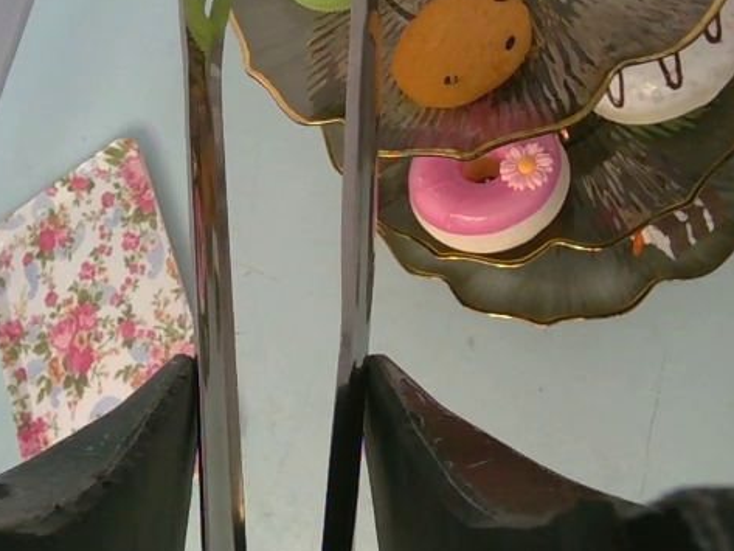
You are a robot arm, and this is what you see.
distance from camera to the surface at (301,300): 493 mm
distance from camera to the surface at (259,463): 488 mm
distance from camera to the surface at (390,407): 112 mm
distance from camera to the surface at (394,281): 468 mm
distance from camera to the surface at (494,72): 206 mm
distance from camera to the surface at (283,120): 520 mm
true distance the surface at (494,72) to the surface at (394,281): 271 mm
